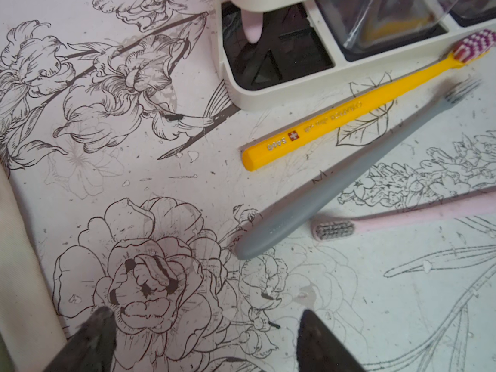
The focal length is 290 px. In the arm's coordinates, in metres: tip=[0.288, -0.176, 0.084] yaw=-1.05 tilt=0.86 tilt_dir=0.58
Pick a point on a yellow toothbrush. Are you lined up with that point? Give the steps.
Yellow toothbrush: pixel (281, 143)
Spot straight below the gripper: (215, 309)
Error right in the image ≈ 0.044 m
Error up in the image ≈ 0.089 m
Image right, in the arm's axes = (cos(yaw), sin(yaw)) = (cos(-1.05), sin(-1.05)) = (0.498, -0.867)
Image up, in the arm's axes = (-sin(yaw), cos(yaw)) = (0.867, 0.498)
Move = error right × image right + error up × image up = 0.044 × (0.498, -0.867) + 0.089 × (0.867, 0.498) = (0.099, 0.006) m
Target = tip + move = (0.288, -0.176) + (0.099, 0.006) = (0.387, -0.170) m
Distance to move = √(0.099² + 0.006²) = 0.099 m
Lined up (within 0.02 m)? 0.099 ≥ 0.02, so no
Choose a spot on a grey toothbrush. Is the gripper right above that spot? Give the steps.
Grey toothbrush: pixel (286, 218)
Spot straight below the gripper: (215, 309)
Error right in the image ≈ 0.043 m
Error up in the image ≈ 0.045 m
Image right, in the arm's axes = (cos(yaw), sin(yaw)) = (cos(-1.05), sin(-1.05)) = (0.498, -0.867)
Image up, in the arm's axes = (-sin(yaw), cos(yaw)) = (0.867, 0.498)
Move = error right × image right + error up × image up = 0.043 × (0.498, -0.867) + 0.045 × (0.867, 0.498) = (0.060, -0.015) m
Target = tip + move = (0.288, -0.176) + (0.060, -0.015) = (0.348, -0.191) m
Distance to move = √(0.060² + (-0.015)²) = 0.062 m
Lined up (within 0.02 m)? 0.062 ≥ 0.02, so no
